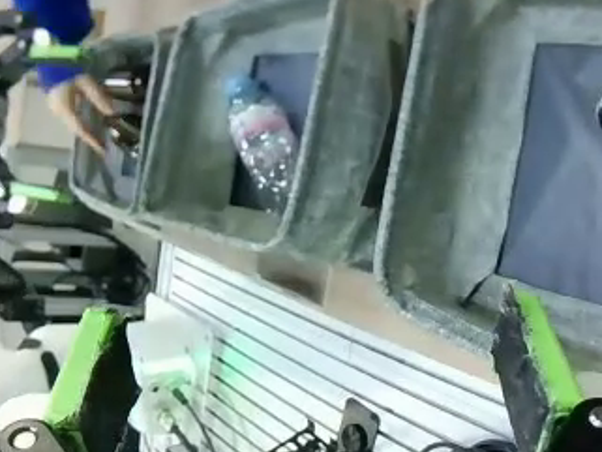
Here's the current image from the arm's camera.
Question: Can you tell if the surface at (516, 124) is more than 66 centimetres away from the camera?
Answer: no

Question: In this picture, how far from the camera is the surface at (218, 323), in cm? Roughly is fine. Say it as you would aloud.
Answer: one hundred two centimetres

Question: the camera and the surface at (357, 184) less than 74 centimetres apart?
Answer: yes

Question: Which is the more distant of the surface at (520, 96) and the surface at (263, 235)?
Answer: the surface at (263, 235)

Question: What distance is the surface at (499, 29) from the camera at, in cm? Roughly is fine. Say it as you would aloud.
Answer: forty-five centimetres

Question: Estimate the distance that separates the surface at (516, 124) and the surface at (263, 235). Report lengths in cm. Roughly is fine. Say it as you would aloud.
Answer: twenty-seven centimetres

